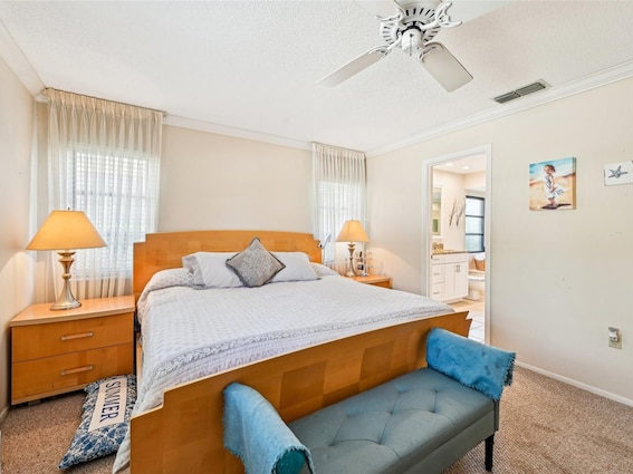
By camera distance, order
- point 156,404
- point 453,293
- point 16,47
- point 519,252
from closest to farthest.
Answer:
1. point 156,404
2. point 16,47
3. point 519,252
4. point 453,293

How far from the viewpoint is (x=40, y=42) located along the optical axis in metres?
2.01

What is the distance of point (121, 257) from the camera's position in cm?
291

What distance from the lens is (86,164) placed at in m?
2.77

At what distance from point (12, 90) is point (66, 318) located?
1696mm

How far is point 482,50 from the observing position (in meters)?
1.90

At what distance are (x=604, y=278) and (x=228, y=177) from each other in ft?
12.1

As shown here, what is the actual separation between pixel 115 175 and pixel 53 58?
3.23 feet

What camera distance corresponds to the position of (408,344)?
1.70m

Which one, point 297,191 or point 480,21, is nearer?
point 480,21

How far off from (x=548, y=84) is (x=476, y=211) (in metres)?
4.35

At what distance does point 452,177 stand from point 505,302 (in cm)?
350

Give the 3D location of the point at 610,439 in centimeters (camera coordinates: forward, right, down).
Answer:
(165, 177, 122)

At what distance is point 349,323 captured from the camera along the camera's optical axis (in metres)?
1.61

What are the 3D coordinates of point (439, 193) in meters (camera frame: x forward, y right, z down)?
(5.46, 2.38, -0.84)

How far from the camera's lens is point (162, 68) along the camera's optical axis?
88.7 inches

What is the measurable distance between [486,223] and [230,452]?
113 inches

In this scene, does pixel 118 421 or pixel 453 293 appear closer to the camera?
pixel 118 421

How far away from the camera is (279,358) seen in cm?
124

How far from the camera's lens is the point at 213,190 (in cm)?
342

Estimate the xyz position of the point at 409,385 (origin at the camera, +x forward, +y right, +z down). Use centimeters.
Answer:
(151, 49, 79)

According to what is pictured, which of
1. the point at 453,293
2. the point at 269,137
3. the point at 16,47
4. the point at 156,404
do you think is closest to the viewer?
the point at 156,404

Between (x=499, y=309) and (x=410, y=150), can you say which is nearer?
(x=499, y=309)
